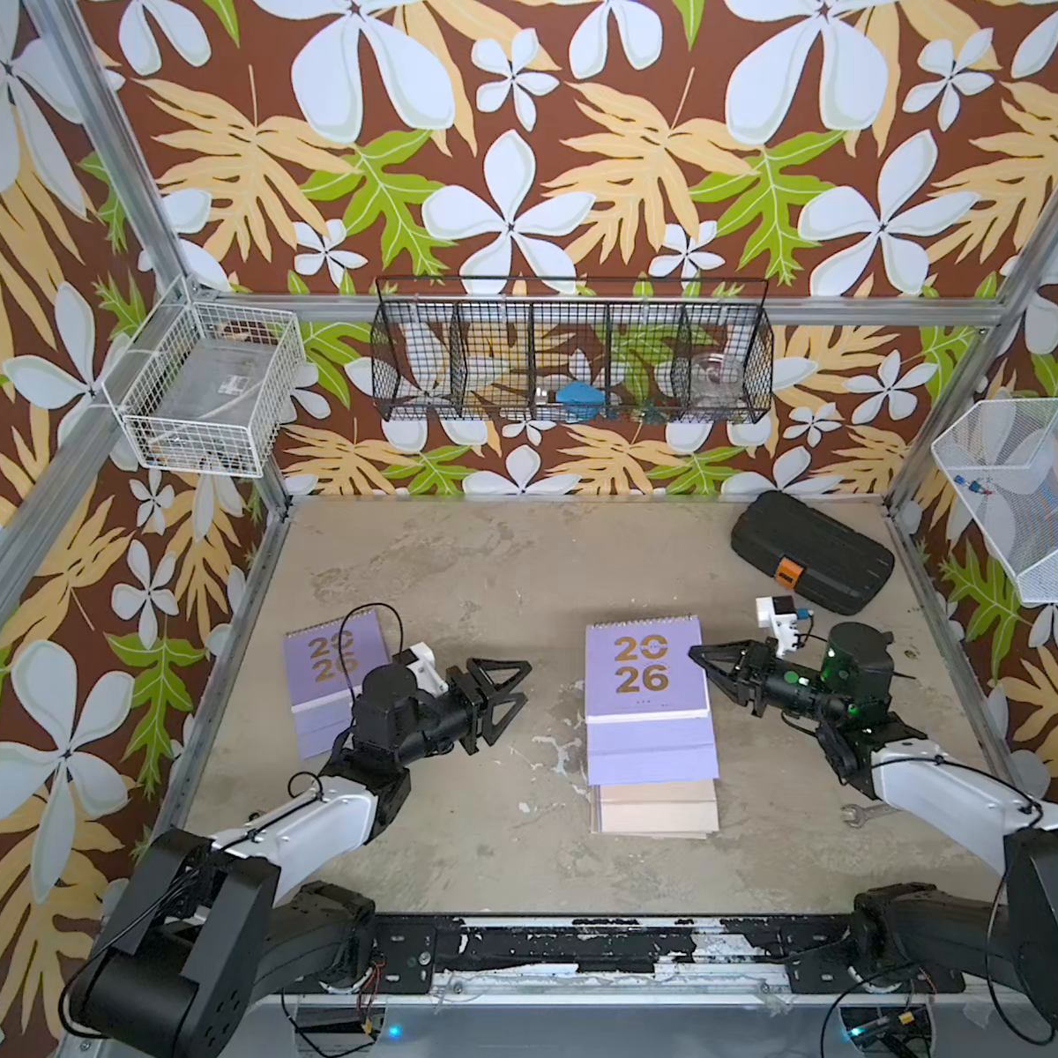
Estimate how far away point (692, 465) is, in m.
1.216
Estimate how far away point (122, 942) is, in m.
0.425
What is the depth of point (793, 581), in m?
1.072
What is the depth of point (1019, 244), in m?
0.898
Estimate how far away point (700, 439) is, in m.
1.169
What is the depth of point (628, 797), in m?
0.844
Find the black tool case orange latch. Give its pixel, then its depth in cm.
(834, 565), 106.1 cm
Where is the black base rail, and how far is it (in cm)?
(816, 954), 75.6 cm
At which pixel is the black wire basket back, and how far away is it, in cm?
(460, 349), 98.8 cm
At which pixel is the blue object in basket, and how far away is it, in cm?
(583, 402), 95.6 cm
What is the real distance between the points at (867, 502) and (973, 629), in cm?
31.5
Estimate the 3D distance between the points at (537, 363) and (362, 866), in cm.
75.5
